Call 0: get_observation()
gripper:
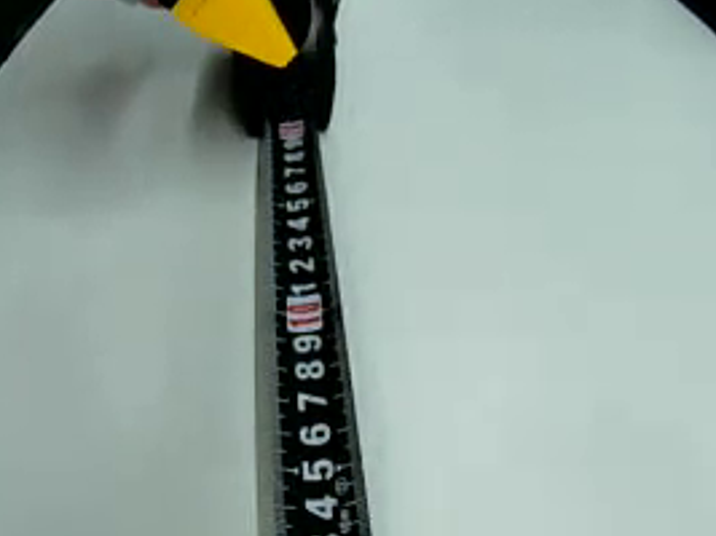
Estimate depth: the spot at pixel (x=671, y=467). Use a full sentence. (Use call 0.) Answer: The range from the camera to the spot at pixel (x=671, y=467) is 15.2cm.
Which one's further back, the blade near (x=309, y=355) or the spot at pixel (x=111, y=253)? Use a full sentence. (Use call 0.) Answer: Comparing the spot at pixel (x=111, y=253) and the blade near (x=309, y=355), the more distant object is the spot at pixel (x=111, y=253).
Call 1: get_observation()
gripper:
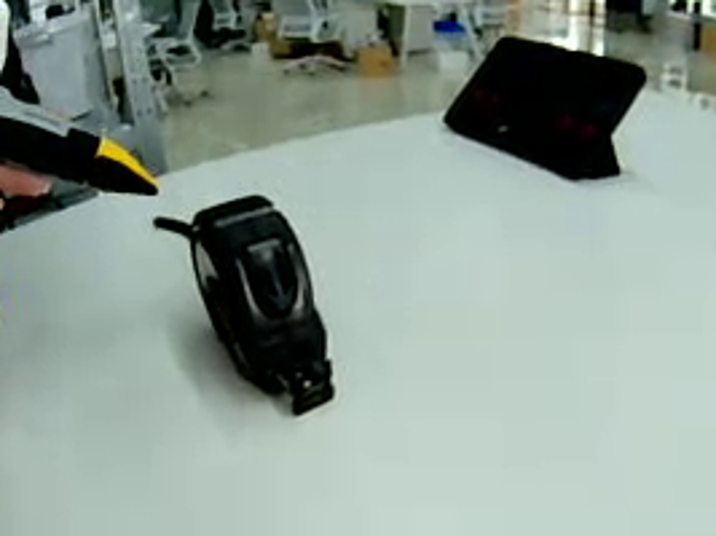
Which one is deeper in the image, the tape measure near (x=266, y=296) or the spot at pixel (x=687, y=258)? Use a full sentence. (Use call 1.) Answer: Of the spot at pixel (x=687, y=258) and the tape measure near (x=266, y=296), the camera is farther from the spot at pixel (x=687, y=258).
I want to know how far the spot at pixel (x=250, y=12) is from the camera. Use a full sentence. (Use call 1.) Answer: The distance between the lens and the spot at pixel (x=250, y=12) is 518.4cm.
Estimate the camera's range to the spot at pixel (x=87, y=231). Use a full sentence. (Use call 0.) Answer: The estimated depth of the spot at pixel (x=87, y=231) from the camera is 21.1cm.
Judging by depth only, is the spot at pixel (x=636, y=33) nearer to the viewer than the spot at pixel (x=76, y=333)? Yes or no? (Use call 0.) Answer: No
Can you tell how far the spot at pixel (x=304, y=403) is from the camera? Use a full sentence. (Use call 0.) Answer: In camera coordinates, the spot at pixel (x=304, y=403) has a depth of 14.8cm.
